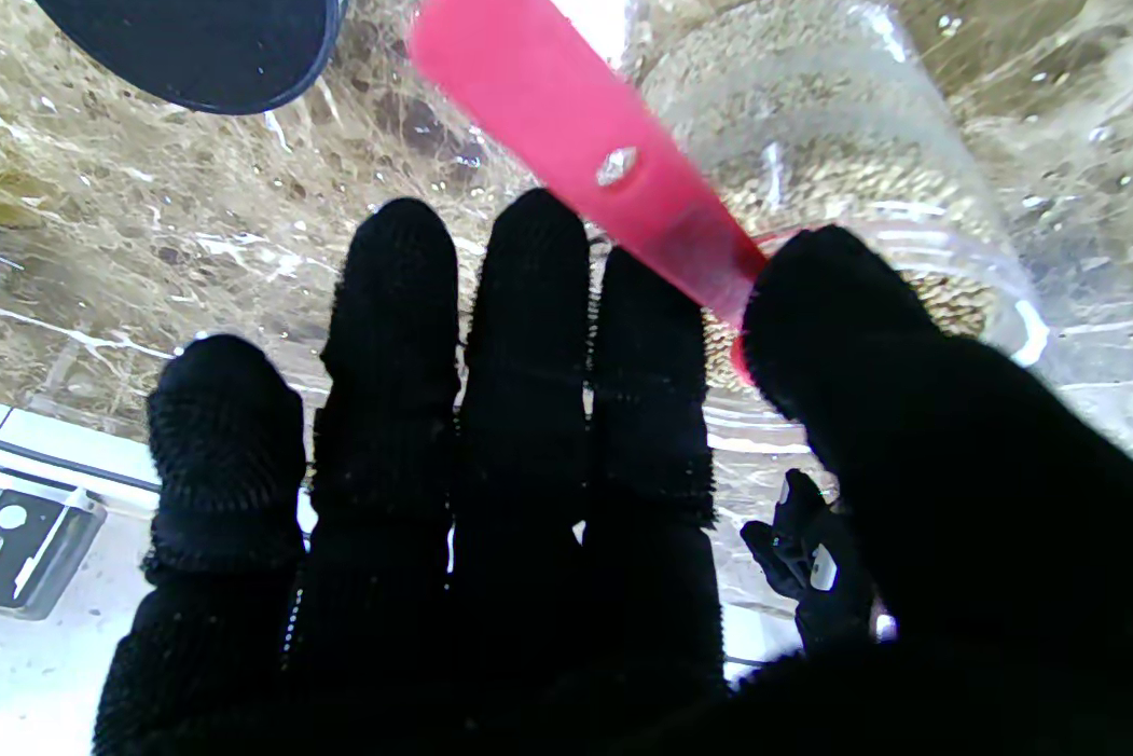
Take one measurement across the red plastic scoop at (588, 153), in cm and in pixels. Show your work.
True span ~ 1.6 cm
Endpoints: (553, 192), (640, 96)
Apparent span = sqrt((640 - 553)**2 + (192 - 96)**2) = 130 px
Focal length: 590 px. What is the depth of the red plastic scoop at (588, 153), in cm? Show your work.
Distance from the camera = focal length * true span / apparent span = 590 * 1.6 / 130 = 7.3 cm
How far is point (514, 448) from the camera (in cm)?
8.9
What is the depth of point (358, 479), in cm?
8.4
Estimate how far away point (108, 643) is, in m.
0.495
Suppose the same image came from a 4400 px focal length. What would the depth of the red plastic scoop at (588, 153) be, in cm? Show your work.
Distance from the camera = focal length * true span / apparent span = 4400 * 1.6 / 130 = 54.2 cm
